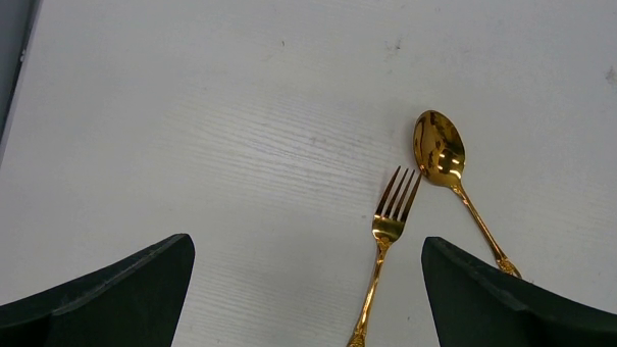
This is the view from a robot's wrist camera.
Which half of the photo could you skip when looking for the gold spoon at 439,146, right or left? left
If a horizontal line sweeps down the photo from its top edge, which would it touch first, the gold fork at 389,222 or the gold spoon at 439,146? the gold spoon
